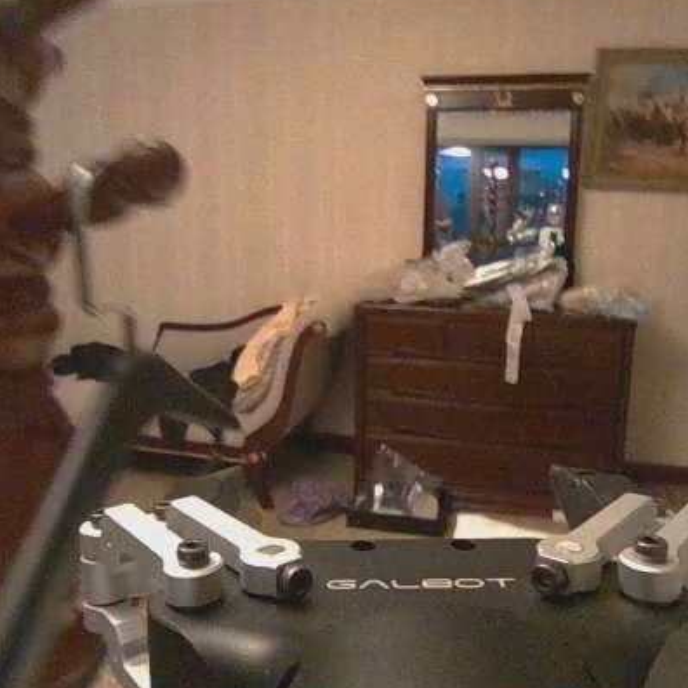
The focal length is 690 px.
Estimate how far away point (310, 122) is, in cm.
345.4
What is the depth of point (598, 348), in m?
2.824
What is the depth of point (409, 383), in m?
3.046
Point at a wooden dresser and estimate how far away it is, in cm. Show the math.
Pixel: (435, 400)
Edges: (357, 402), (626, 414)
Size in pixels = √((626 - 357)² + (414 - 402)²) = 269 px
Physical size ≈ 115.7 cm
Depth = focal length · physical size / size in pixels = 690 · 115.7 / 269 = 296.8 cm
